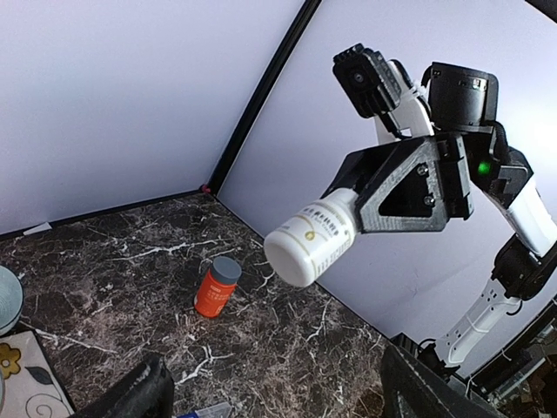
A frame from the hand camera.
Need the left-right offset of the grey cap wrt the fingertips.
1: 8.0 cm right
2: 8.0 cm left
2: 8.0 cm left
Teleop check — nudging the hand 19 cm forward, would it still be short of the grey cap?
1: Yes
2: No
1: Yes
